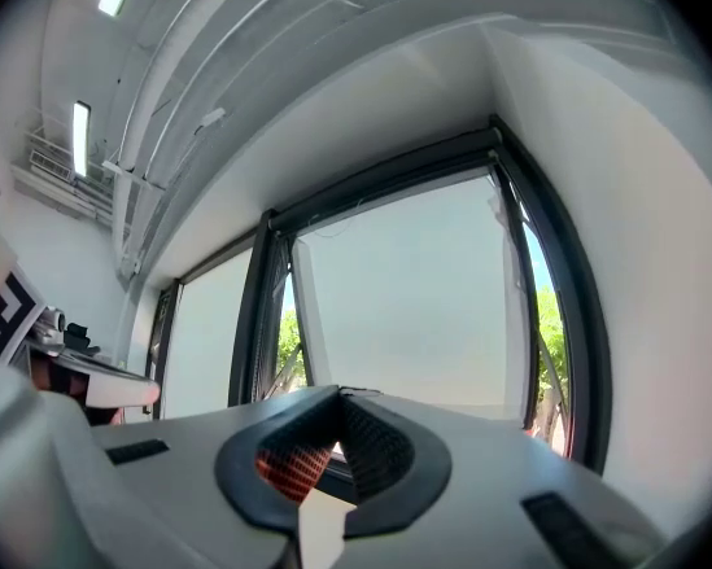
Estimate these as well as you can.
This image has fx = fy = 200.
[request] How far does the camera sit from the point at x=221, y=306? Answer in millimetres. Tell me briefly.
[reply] Somewhere near 1064mm.
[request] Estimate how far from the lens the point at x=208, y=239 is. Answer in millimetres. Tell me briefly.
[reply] Maybe 990mm.
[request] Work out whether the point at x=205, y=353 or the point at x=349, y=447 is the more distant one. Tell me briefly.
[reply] The point at x=205, y=353 is further away.
